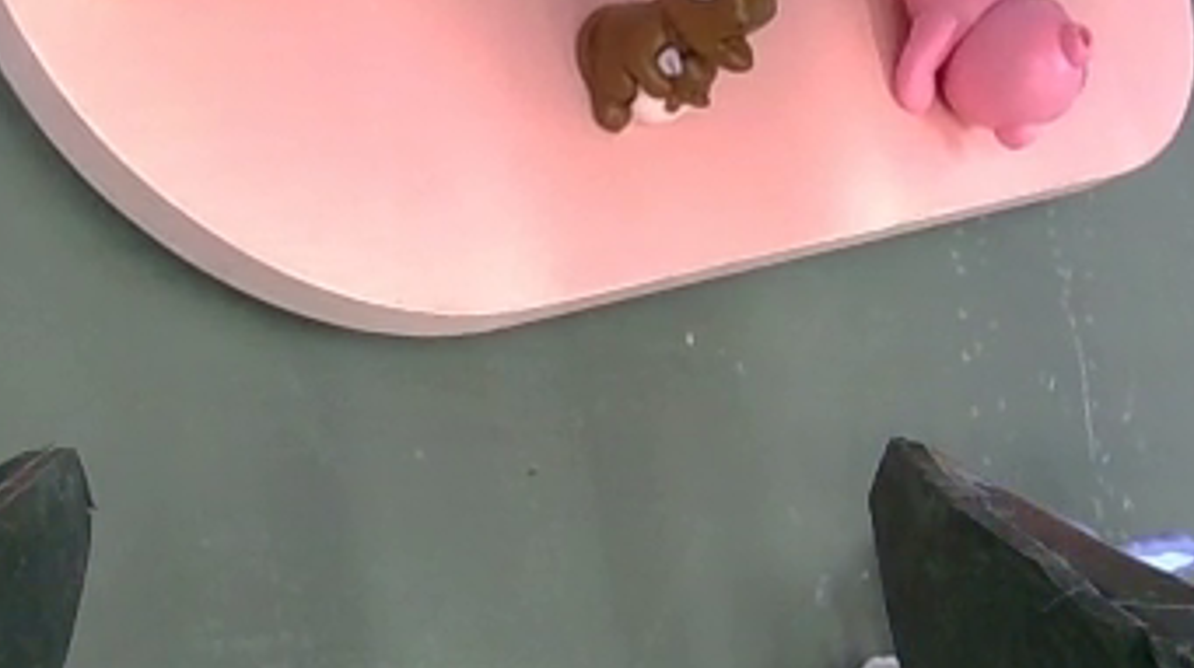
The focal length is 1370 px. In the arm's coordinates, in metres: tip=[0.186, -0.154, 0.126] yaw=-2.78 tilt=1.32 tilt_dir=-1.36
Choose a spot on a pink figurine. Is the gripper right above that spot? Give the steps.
Pink figurine: at (996, 50)
Spot straight below the gripper: (146, 637)
Gap right in the image ≈ 0.182 m
Gap up in the image ≈ 0.151 m
Image right, in the arm's axes = (cos(yaw), sin(yaw)) = (cos(-2.78), sin(-2.78)) = (-0.935, -0.354)
Image up, in the arm's axes = (-sin(yaw), cos(yaw)) = (0.354, -0.935)
Move = gap right × image right + gap up × image up = 0.182 × (-0.935, -0.354) + 0.151 × (0.354, -0.935) = (-0.117, -0.206) m
Target = tip + move = (0.186, -0.154) + (-0.117, -0.206) = (0.069, -0.360) m
Length of the move = √((-0.117)² + (-0.206)²) = 0.237 m
Lined up (within 0.02 m)? 0.237 ≥ 0.02, so no
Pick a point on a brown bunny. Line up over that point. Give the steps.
Brown bunny: at (663, 50)
Spot straight below the gripper: (146, 637)
Gap right in the image ≈ 0.079 m
Gap up in the image ≈ 0.118 m
Image right, in the arm's axes = (cos(yaw), sin(yaw)) = (cos(-2.78), sin(-2.78)) = (-0.935, -0.354)
Image up, in the arm's axes = (-sin(yaw), cos(yaw)) = (0.354, -0.935)
Move = gap right × image right + gap up × image up = 0.079 × (-0.935, -0.354) + 0.118 × (0.354, -0.935) = (-0.032, -0.138) m
Target = tip + move = (0.186, -0.154) + (-0.032, -0.138) = (0.154, -0.292) m
Length of the move = √((-0.032)² + (-0.138)²) = 0.142 m
Lined up before the move (within 0.02 m)? 0.142 ≥ 0.02, so no
